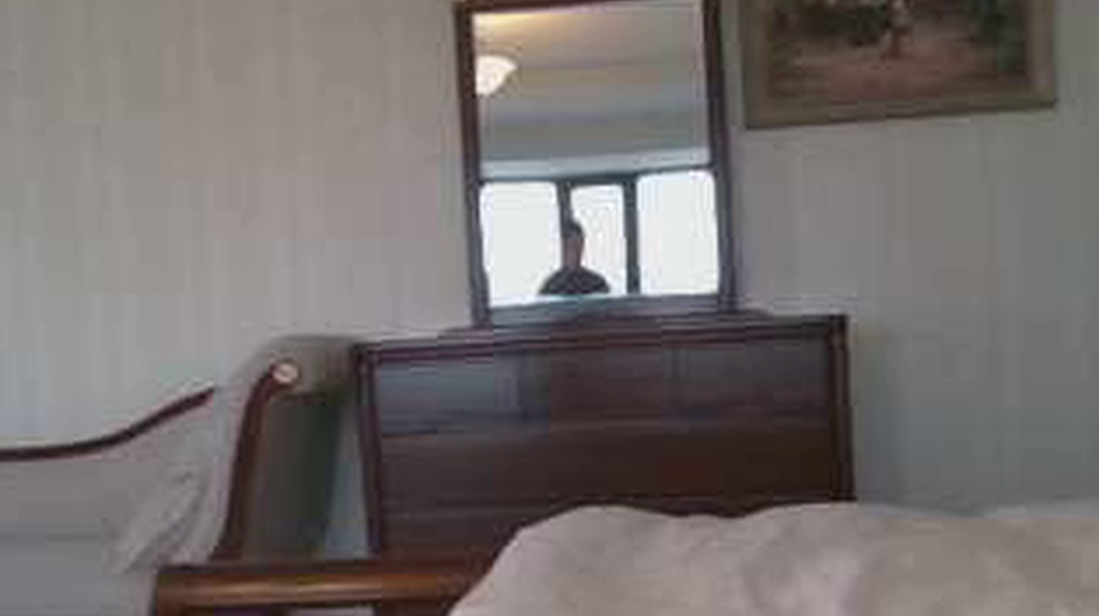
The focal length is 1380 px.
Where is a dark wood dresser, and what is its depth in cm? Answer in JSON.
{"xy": [516, 425], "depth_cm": 327.0}
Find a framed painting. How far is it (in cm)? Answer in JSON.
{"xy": [894, 1], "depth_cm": 359.5}
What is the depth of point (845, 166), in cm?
363.6
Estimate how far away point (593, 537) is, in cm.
152.8
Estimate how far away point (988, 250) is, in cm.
361.9
